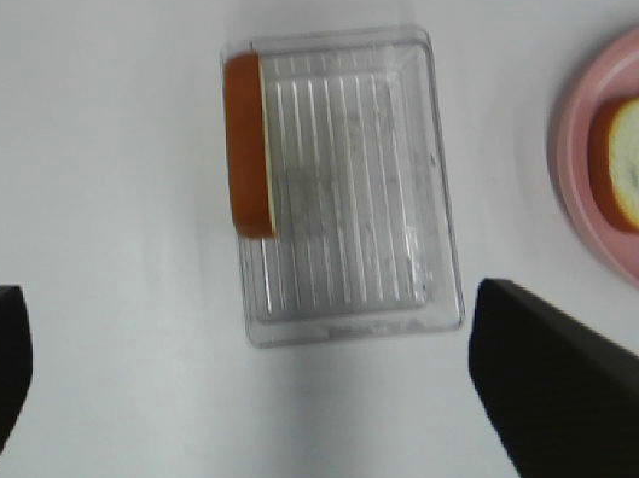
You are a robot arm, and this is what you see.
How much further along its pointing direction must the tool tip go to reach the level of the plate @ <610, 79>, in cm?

30.7 centimetres.

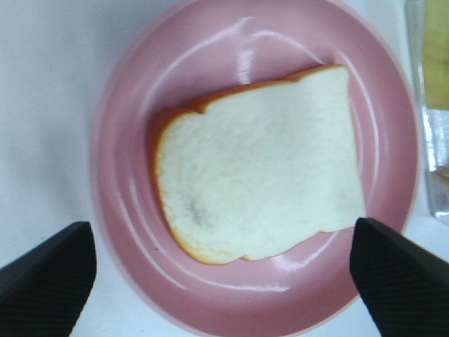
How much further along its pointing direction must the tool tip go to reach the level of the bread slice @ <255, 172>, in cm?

8.0 centimetres.

